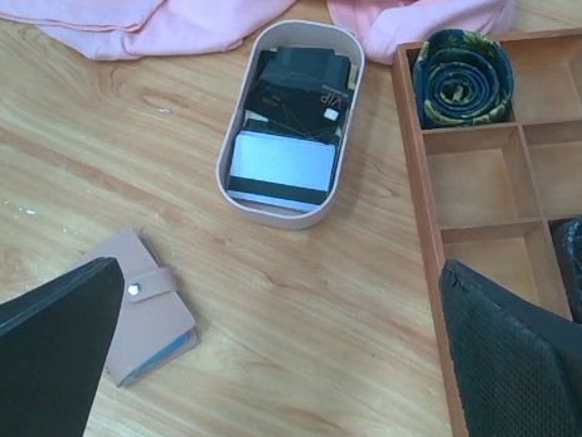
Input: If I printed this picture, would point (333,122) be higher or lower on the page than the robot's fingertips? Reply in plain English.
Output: Point (333,122) is higher in the picture.
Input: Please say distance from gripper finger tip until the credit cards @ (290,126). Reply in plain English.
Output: About 33.7 centimetres straight-line.
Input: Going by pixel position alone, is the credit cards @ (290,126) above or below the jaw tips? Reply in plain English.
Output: The credit cards @ (290,126) appears above the jaw tips in the camera image.
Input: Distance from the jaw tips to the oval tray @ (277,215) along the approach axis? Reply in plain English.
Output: 18.9 centimetres ahead.
